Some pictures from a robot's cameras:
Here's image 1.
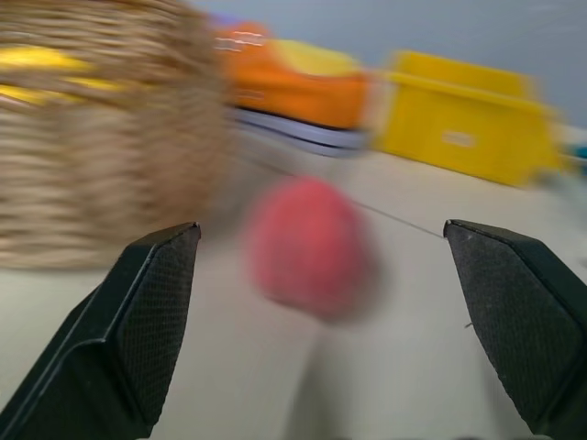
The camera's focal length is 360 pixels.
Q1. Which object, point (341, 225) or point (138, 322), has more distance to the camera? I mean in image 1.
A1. point (341, 225)

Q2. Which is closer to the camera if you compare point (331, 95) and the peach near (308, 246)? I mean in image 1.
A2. the peach near (308, 246)

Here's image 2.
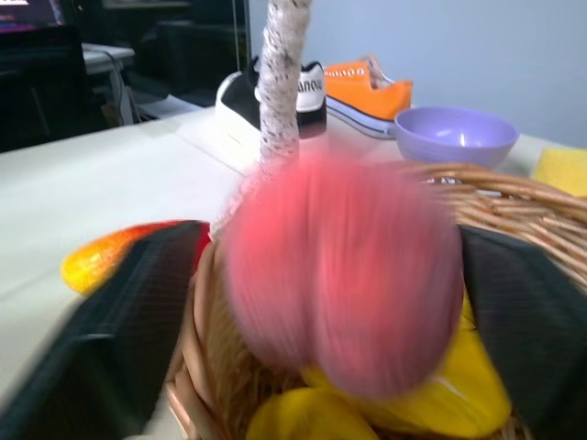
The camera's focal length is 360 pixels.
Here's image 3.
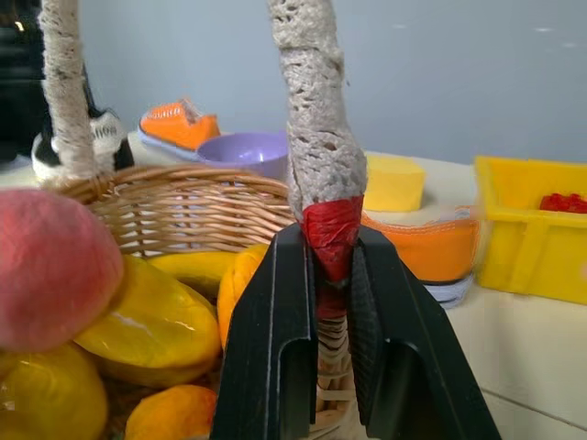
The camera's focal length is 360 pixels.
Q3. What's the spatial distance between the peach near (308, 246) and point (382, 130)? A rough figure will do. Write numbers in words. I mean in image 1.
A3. twenty-two centimetres

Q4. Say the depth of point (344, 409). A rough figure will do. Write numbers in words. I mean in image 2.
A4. thirteen centimetres

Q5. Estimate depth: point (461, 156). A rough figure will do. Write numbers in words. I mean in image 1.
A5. thirty-four centimetres

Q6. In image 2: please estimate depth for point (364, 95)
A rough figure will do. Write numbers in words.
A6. fifty centimetres

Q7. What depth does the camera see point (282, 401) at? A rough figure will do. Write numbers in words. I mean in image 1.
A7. fifteen centimetres

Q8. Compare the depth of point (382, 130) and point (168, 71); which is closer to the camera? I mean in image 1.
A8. point (168, 71)

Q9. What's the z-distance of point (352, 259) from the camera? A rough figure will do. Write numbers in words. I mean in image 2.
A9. eight centimetres

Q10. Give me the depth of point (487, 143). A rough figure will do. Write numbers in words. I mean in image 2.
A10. forty-two centimetres

